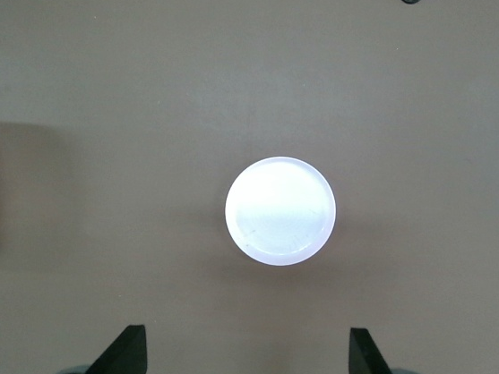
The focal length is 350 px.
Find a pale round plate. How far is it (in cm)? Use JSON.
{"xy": [279, 211], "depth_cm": 59.8}
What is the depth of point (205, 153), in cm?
58.6
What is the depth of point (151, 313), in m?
0.63
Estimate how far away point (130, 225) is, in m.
0.60
